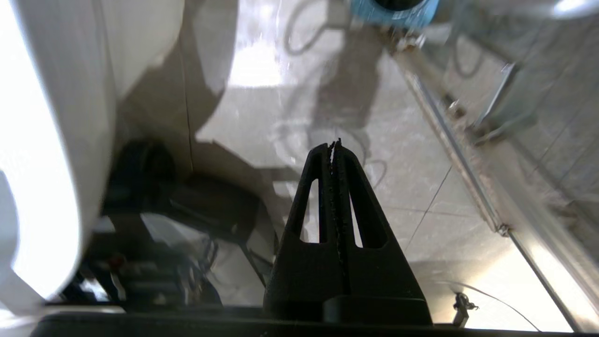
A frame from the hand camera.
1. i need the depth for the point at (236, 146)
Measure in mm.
671 millimeters.
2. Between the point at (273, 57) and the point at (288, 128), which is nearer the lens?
The point at (273, 57).
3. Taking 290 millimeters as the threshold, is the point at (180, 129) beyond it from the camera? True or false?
True.
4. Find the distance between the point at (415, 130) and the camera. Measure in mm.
635 millimeters.
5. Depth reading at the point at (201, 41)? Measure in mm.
542 millimeters.
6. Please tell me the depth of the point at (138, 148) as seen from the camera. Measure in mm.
591 millimeters.
